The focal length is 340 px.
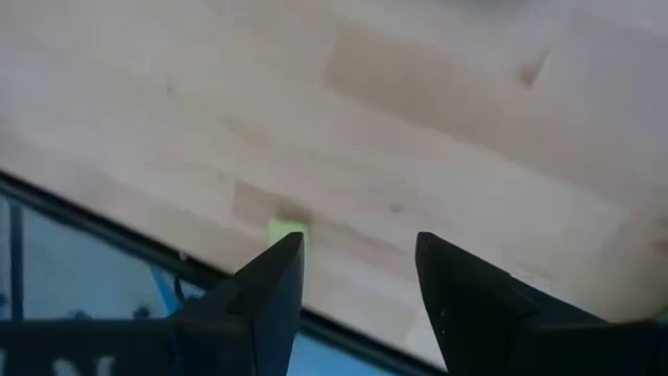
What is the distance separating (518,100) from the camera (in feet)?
0.709

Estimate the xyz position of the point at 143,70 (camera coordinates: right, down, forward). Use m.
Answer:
(-0.154, -0.096, 0.274)

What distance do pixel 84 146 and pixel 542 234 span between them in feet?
1.304

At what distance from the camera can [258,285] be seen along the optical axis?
6.8cm

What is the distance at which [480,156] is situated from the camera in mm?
232

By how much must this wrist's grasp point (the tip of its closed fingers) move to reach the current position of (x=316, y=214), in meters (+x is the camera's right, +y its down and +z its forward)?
(-0.023, 0.003, 0.169)

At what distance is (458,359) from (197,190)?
0.266m

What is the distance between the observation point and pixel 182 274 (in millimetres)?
326

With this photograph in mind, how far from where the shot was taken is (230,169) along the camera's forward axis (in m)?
0.284

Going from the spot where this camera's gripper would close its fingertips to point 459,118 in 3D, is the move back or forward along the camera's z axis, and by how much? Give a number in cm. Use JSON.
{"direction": "forward", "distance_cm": 11.9}

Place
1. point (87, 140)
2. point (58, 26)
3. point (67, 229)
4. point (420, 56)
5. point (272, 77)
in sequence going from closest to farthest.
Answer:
point (420, 56)
point (272, 77)
point (58, 26)
point (87, 140)
point (67, 229)

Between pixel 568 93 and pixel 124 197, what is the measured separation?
1.220 ft

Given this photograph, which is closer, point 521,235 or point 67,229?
point 521,235

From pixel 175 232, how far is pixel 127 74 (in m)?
0.145

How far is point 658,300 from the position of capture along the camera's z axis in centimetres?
23.2

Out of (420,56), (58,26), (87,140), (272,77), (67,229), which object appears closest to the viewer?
(420,56)

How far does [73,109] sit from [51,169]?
0.077m

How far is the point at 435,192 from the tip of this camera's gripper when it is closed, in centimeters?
15.4

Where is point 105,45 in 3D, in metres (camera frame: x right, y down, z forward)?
(-0.185, -0.117, 0.275)

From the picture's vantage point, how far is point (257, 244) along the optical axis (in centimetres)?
30.2

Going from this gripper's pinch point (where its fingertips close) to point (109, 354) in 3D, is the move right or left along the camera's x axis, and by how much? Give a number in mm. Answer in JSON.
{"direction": "left", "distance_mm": 34}

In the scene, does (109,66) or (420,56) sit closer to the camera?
(420,56)

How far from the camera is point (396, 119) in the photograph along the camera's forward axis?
0.782 feet

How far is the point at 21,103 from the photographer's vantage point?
0.316 m

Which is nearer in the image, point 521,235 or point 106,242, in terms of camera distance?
point 521,235

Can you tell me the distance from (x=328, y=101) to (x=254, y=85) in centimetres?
5.9

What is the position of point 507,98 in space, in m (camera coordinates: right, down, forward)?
(0.114, -0.058, 0.217)
